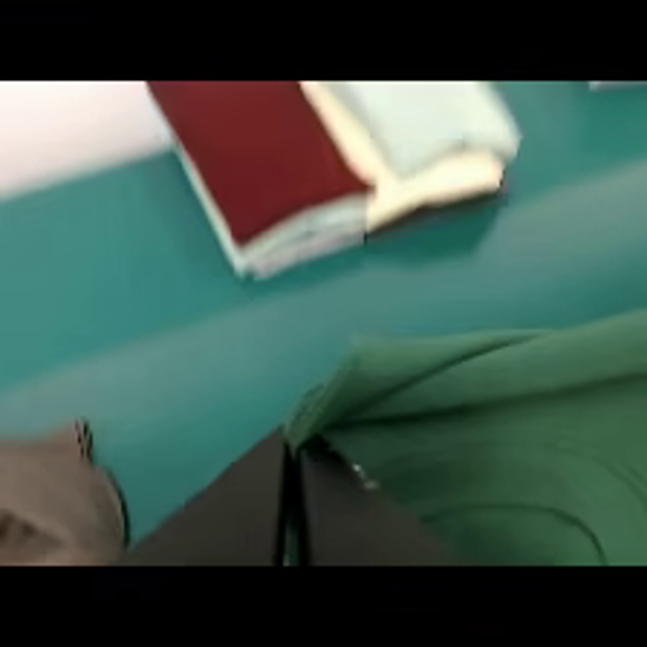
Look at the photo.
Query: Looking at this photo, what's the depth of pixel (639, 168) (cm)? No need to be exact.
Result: 79
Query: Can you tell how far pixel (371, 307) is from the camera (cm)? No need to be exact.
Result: 70
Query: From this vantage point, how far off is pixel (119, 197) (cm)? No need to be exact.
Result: 80
